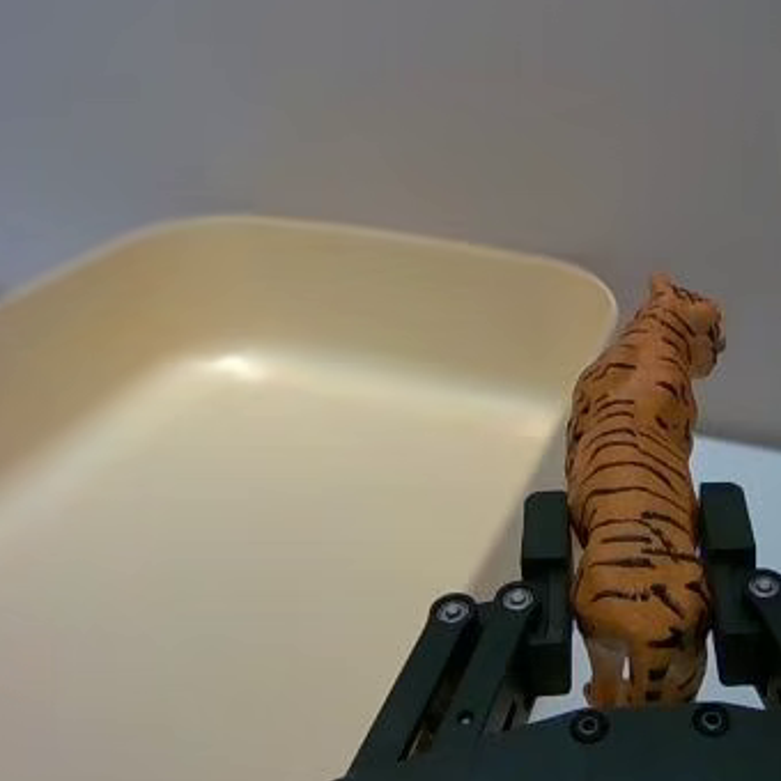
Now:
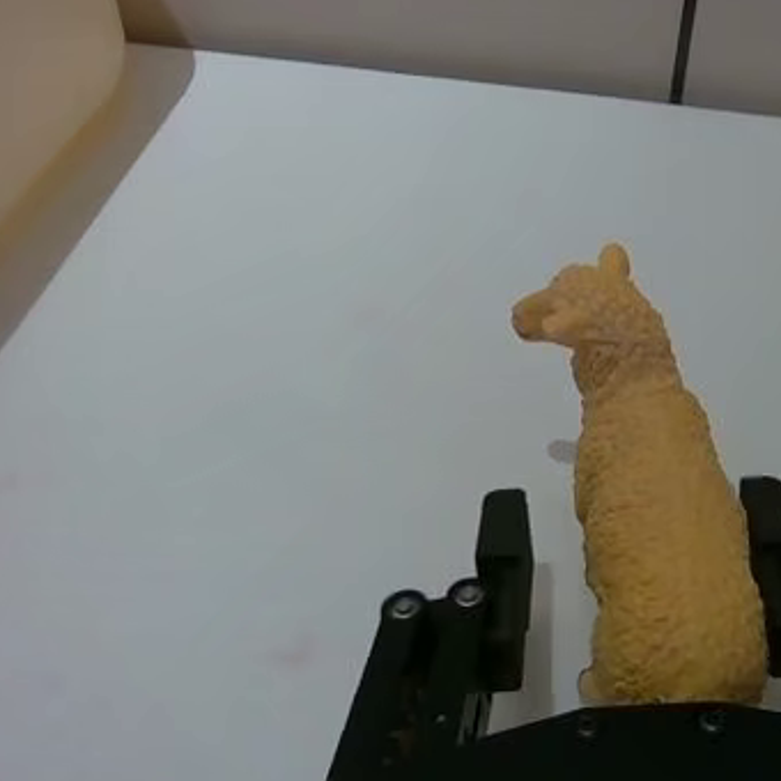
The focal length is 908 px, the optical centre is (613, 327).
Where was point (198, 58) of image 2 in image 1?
hidden
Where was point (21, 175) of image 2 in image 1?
hidden
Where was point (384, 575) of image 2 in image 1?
out of view
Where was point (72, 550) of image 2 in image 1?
out of view
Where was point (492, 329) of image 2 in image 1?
out of view
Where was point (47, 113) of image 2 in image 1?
hidden
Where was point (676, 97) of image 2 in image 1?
out of view
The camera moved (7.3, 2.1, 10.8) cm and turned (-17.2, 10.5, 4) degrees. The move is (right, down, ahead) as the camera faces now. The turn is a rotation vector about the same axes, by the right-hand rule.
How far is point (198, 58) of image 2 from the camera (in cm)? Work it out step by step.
Match in image 1: hidden, so can't triangulate
Depth by eye ≈ 31.0 cm
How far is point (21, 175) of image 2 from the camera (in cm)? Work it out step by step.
Match in image 1: hidden, so can't triangulate
Depth by eye ≈ 24.5 cm
